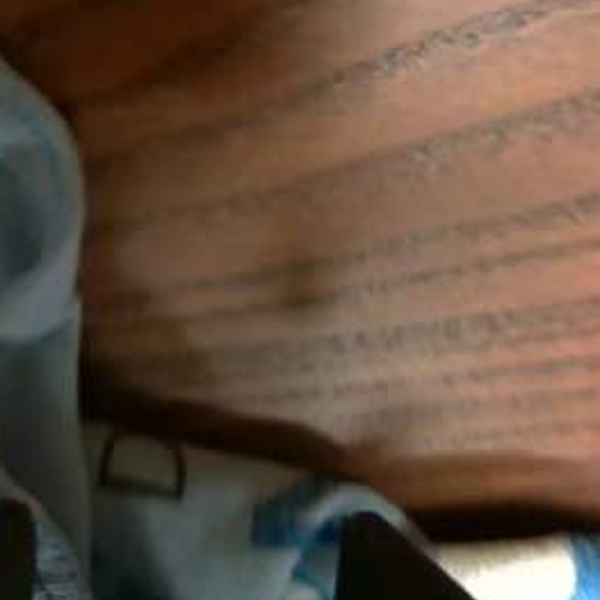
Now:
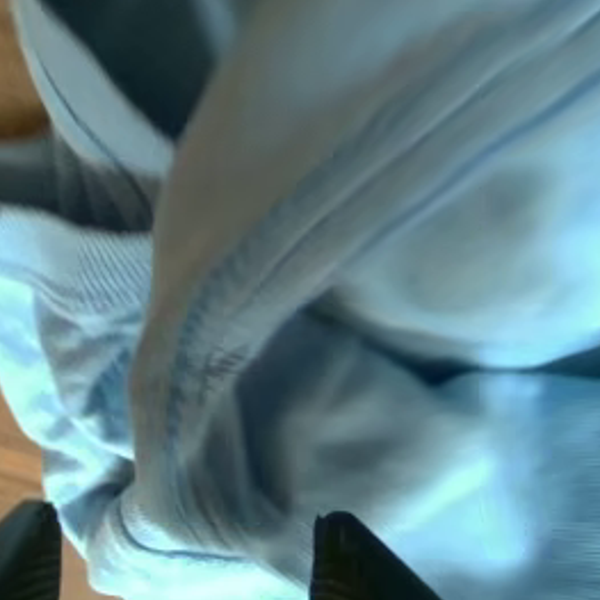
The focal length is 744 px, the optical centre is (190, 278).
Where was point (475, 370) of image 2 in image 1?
out of view
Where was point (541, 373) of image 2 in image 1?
out of view
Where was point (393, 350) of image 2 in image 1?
out of view
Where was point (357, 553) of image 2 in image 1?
on the gripper
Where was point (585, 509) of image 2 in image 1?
out of view
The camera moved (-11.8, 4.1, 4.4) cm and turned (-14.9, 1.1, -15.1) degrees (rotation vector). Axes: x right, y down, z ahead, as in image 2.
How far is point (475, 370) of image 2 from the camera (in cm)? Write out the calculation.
In image 1: out of view, so can't triangulate
Depth by eye ~ 13.4 cm
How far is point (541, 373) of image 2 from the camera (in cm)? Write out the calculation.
In image 1: out of view, so can't triangulate
Depth by eye ~ 13.4 cm
